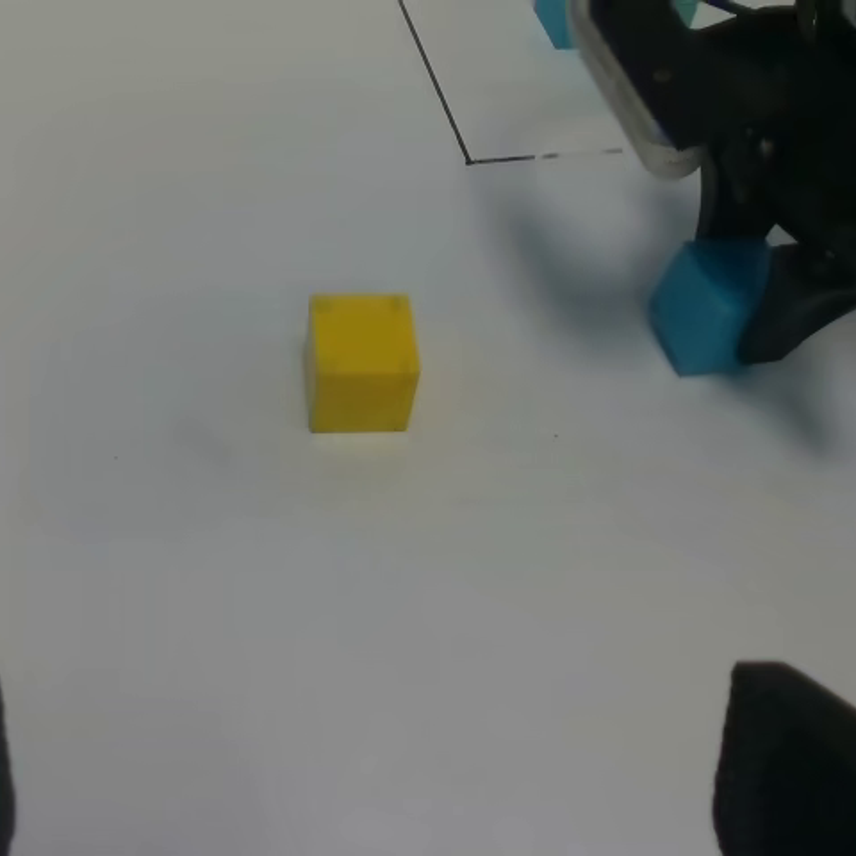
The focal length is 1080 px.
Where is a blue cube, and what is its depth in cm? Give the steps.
Position in the image: (707, 295)
Edge pixels: (709, 241), (709, 373)
Apparent size = 373 - 241 = 132 px
Actual size ~ 5.6 cm
Depth = focal length * actual size / apparent size = 1080 * 5.6 / 132 = 45.8 cm
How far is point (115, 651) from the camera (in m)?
0.378
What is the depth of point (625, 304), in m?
0.497
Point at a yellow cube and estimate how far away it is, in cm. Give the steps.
Position in the image: (362, 361)
Edge pixels: (362, 295), (362, 430)
Apparent size = 430 - 295 = 135 px
Actual size ~ 5.4 cm
Depth = focal length * actual size / apparent size = 1080 * 5.4 / 135 = 43.2 cm
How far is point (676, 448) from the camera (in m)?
0.450
